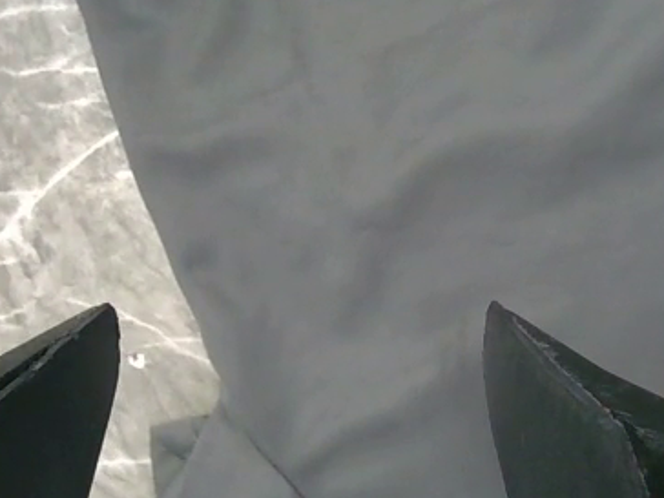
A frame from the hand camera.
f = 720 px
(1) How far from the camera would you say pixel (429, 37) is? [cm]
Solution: about 28.9 cm
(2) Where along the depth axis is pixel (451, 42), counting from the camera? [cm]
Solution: about 28.8 cm
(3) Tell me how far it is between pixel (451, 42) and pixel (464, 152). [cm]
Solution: about 4.4 cm
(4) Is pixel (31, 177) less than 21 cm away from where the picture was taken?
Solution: no
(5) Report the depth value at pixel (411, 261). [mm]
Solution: about 295 mm
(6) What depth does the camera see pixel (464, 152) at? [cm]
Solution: about 28.9 cm
